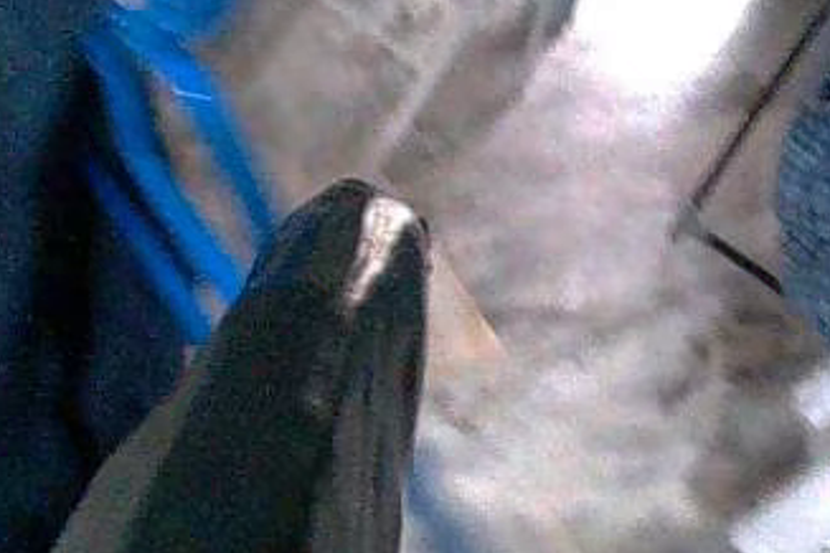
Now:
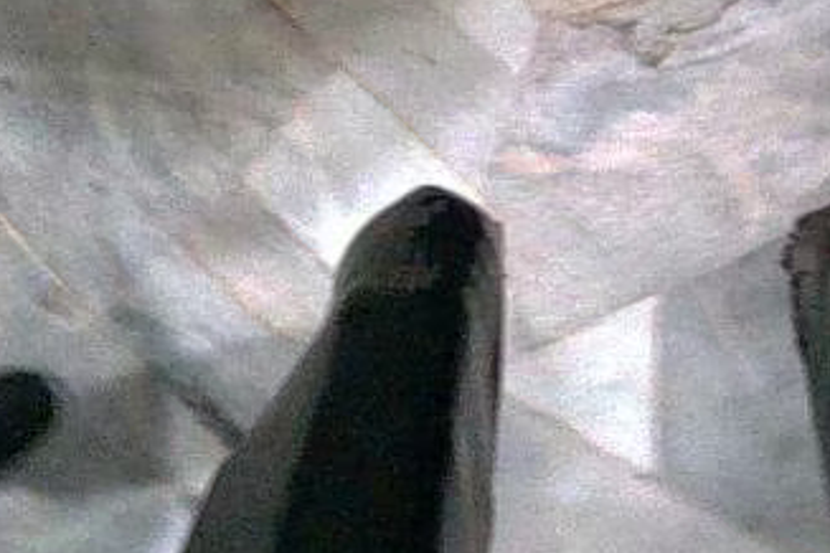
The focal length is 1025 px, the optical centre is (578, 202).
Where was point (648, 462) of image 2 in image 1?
out of view
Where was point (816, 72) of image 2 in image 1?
[618, 424]
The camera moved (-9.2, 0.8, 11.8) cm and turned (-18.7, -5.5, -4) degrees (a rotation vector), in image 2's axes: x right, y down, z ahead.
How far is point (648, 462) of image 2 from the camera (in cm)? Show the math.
Same point in image 1: out of view, so can't triangulate
Depth ~ 83.8 cm
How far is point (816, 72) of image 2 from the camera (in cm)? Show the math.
Same point in image 1: (618, 424)
Lens distortion: small
With the camera's turn undone = (618, 424) rotated by (18.7, 5.5, 4) degrees = (713, 92)
Disparity in x = 713 - 816 = -103 px
Pixels from centre = 713 - 578 = 135 px
Depth = (focal length * move right - pixels from centre * move ahead) / disparity = (1025 * (-9.2) - 135 * 11.8) / (-103) = (-9430 - 1593) / (-103) = -11023 / (-103) = 107.0 cm
